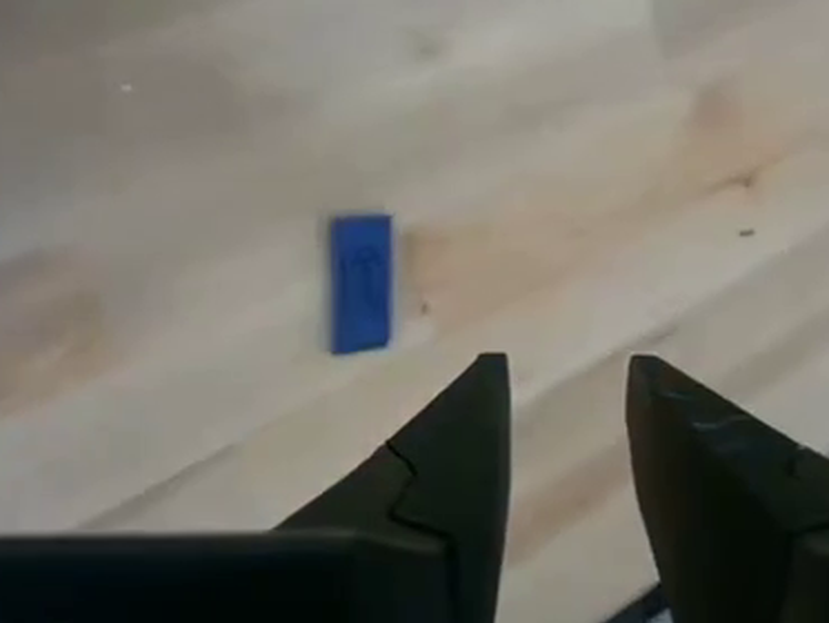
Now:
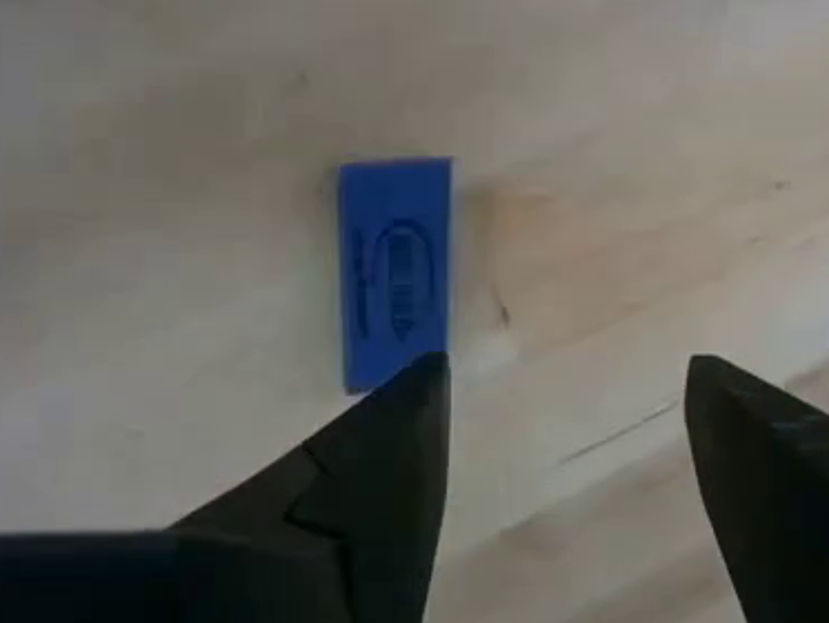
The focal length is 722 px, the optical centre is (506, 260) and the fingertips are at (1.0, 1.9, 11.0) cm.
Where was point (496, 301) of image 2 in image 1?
[419, 299]
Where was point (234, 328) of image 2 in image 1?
[271, 315]
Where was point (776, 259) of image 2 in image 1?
[588, 273]
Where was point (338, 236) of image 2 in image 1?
[330, 261]
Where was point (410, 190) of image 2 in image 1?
[369, 234]
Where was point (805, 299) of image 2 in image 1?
[611, 299]
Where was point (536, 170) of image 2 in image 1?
[439, 222]
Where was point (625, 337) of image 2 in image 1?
[500, 322]
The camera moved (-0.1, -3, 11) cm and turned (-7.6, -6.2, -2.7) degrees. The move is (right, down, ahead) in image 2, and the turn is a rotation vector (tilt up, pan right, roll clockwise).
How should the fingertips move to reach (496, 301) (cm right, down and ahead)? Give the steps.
In image 1: (419, 299)
Lens distortion: small
With the camera's turn undone = (419, 299) rotated by (7.6, 6.2, 2.7) degrees = (498, 201)
Parallax in y = 201 - 301 = -100 px
Pixels from centre = 201 - 260 = -59 px
Depth = (focal length * move down - pixels from centre * move ahead) / parallax = (722 * (-3) - (-59) * 11) / (-100) = (-2166 - (-649)) / (-100) = -1517 / (-100) = 15.2 cm
Right of the camera = (x - centre x) * depth / focal length = (496 - 506) * 15.2 / 722 = -0.2 cm
Down from the camera = (y - centre y) * depth / focal length = (301 - 260) * 15.2 / 722 = 0.9 cm
Offset = (right, down, depth) - fingertips = (-0.2, 0.9, 15.2) - (1.0, 1.9, 11.0) = (-1.2, -1.0, 4.2) cm
Is that point where the fingertips would close? no
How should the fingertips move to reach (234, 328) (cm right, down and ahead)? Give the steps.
In image 1: (271, 315)
Lens distortion: small
With the camera's turn undone = (271, 315) rotated by (7.6, 6.2, 2.7) degrees = (355, 210)
Parallax in x = 355 - 234 = 121 px
Pixels from centre = 355 - 506 = -151 px
Depth = (focal length * move right - pixels from centre * move ahead) / parallax = (722 * (-0.1) - (-151) * 11) / 121 = (-72.2 - (-1661)) / 121 = 1588.8 / 121 = 13.1 cm
Right of the camera = (x - centre x) * depth / focal length = (234 - 506) * 13.1 / 722 = -4.9 cm
Down from the camera = (y - centre y) * depth / focal length = (328 - 260) * 13.1 / 722 = 1.2 cm
Offset = (right, down, depth) - fingertips = (-4.9, 1.2, 13.1) - (1.0, 1.9, 11.0) = (-5.9, -0.7, 2.1) cm
Is that point where the fingertips would close? no
